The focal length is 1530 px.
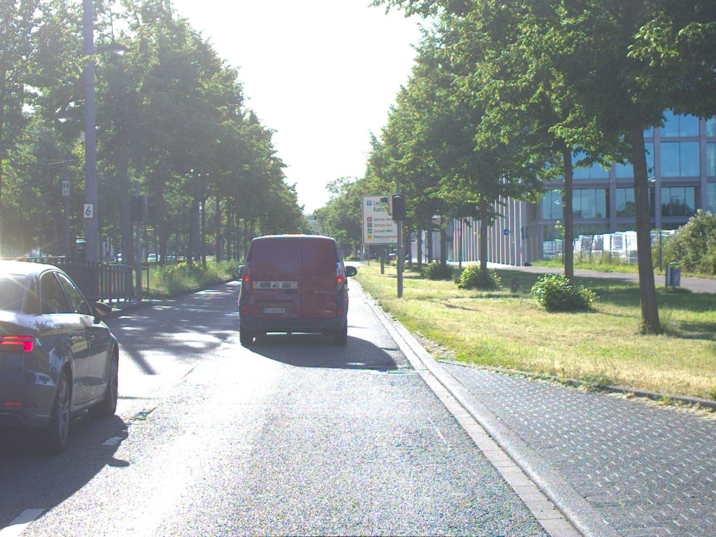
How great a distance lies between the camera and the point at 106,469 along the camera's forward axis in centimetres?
1090

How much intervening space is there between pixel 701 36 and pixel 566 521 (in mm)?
10184

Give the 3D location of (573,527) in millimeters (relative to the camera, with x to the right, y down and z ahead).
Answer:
(1202, 1439, 8570)

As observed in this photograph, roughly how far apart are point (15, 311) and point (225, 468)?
184cm

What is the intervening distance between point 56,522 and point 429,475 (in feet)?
9.79

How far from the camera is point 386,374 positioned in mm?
20159

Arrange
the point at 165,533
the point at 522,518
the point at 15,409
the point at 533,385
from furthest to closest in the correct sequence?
the point at 533,385 > the point at 15,409 > the point at 522,518 > the point at 165,533

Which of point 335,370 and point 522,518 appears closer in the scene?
point 522,518

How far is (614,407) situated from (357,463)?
168 inches

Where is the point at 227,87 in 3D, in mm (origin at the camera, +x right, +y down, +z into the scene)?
(-4118, -5684, 48370)

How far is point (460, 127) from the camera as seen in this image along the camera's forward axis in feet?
185

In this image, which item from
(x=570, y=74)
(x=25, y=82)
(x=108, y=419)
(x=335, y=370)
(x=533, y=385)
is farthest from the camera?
(x=570, y=74)

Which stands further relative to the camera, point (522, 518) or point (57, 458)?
point (57, 458)

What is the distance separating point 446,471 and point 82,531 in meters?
3.21

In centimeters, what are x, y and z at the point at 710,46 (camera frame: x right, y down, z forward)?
(413, -258, 1796)

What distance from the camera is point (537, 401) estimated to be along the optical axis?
1549 centimetres

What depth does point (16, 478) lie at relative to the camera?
10376 mm

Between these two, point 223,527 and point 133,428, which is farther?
point 133,428

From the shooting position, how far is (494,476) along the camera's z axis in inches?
419

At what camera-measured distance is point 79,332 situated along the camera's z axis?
11.6 m

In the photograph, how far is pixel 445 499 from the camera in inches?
382

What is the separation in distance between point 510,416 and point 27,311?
517 centimetres

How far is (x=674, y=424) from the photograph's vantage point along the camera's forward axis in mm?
13068
